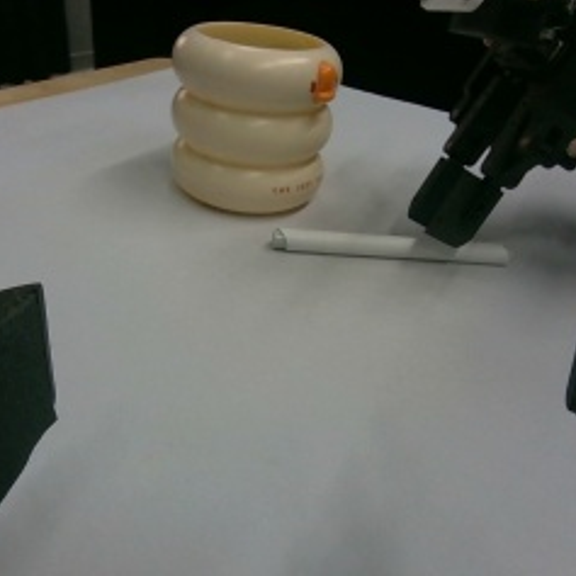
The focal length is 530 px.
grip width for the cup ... 9.6 centimeters
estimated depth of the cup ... 28.4 centimeters
